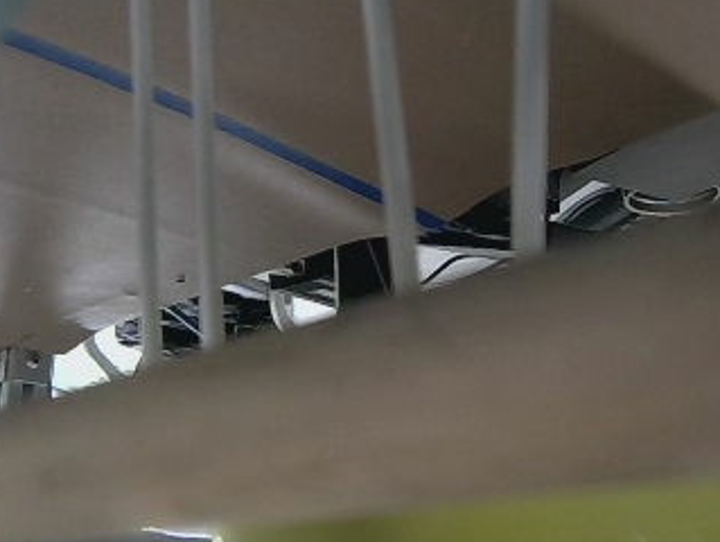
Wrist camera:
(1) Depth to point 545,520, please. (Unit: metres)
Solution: 0.107m.
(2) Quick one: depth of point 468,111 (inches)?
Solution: 15.7in.
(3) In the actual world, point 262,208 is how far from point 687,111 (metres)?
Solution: 0.200m.
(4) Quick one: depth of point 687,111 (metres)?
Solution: 0.398m.
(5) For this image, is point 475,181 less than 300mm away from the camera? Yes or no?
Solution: No.
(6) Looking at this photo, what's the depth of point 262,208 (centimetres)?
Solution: 49.4cm.
